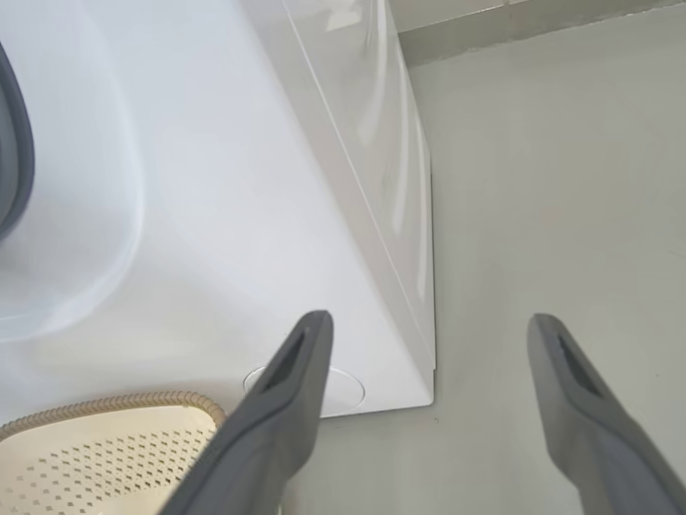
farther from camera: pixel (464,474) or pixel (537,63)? pixel (537,63)
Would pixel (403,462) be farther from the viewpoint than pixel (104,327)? yes
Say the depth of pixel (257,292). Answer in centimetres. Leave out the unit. 33.3
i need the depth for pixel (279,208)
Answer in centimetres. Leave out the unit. 27.4
